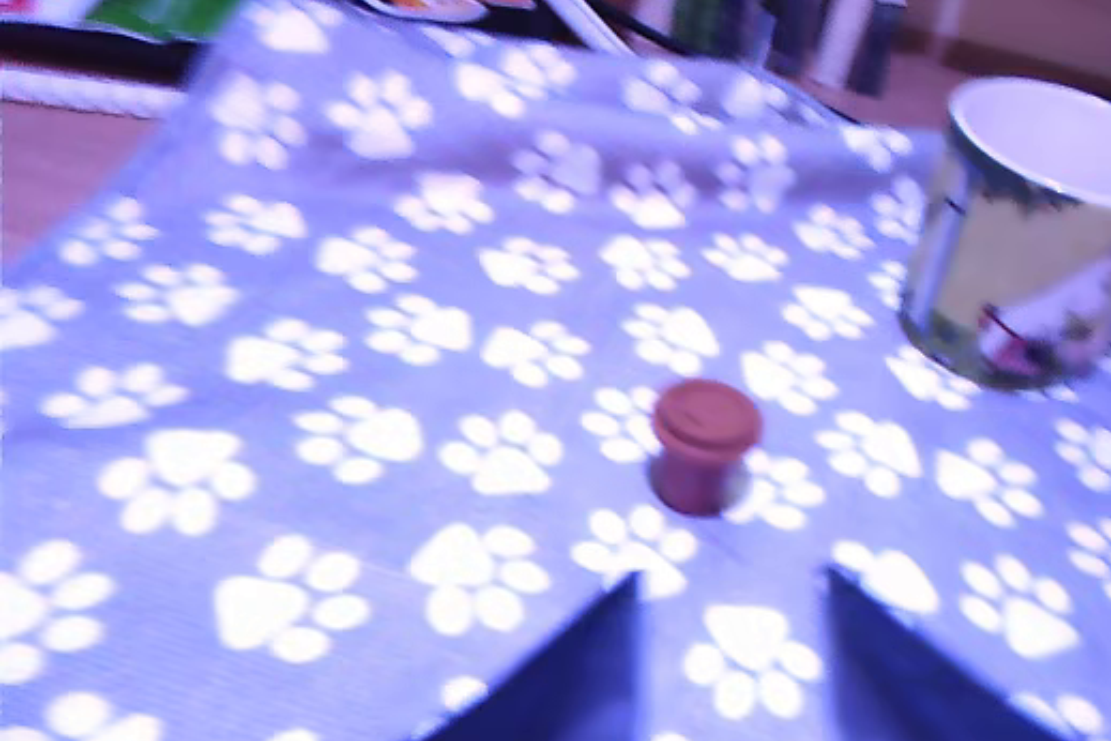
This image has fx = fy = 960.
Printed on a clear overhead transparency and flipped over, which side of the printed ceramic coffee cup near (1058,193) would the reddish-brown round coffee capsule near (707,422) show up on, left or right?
right
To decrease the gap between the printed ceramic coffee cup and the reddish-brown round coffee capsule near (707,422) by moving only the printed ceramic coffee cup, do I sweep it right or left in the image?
left
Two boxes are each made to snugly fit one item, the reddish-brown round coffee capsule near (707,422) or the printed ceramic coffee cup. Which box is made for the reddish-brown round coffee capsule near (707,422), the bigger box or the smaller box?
the smaller box
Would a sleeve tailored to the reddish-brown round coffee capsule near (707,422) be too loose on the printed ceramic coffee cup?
no
